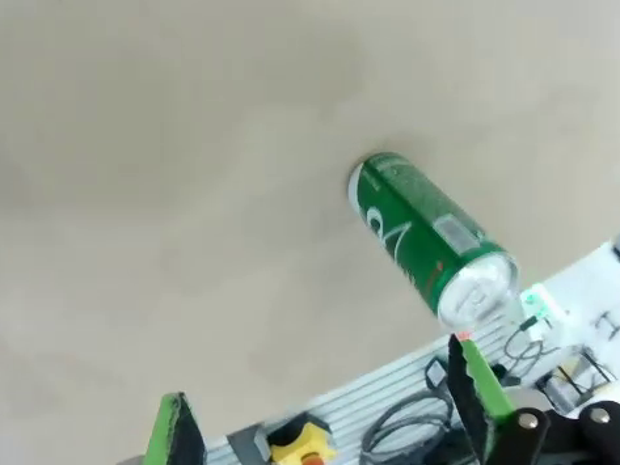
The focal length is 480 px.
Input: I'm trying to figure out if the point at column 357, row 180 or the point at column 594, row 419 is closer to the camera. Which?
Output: The point at column 594, row 419
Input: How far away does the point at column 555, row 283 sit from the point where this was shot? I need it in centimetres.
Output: Roughly 63.3 centimeters
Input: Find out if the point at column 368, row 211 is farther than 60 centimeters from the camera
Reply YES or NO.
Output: NO
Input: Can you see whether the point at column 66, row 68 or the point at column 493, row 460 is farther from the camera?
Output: The point at column 66, row 68
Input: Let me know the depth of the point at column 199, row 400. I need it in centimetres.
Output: Roughly 42.4 centimeters
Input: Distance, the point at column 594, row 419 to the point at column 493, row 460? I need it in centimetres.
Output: Roughly 2.8 centimeters
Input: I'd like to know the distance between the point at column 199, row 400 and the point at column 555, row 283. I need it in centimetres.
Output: Roughly 51.5 centimeters
